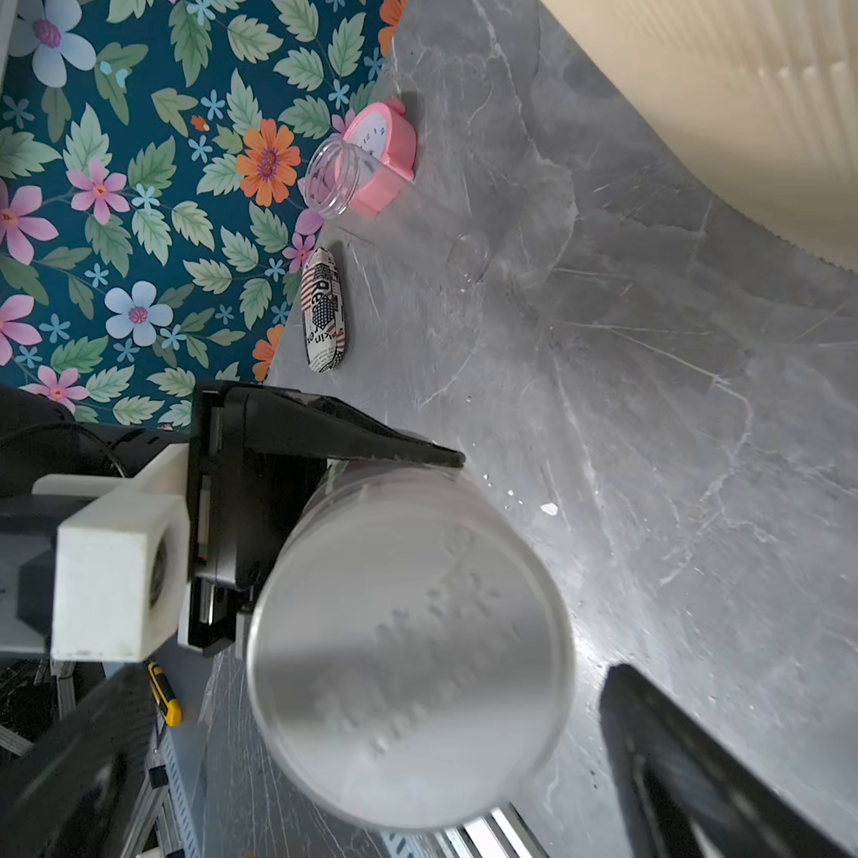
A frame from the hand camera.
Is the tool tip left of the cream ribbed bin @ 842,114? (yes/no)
yes
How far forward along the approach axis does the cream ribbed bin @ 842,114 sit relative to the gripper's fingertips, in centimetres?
10.3 centimetres or so.
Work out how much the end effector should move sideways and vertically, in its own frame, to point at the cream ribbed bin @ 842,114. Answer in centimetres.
Go 14.1 centimetres to the right and 10.0 centimetres up.
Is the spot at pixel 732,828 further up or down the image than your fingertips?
The spot at pixel 732,828 is further down in the image.
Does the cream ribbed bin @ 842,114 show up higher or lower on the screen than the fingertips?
The cream ribbed bin @ 842,114 is higher in the picture.
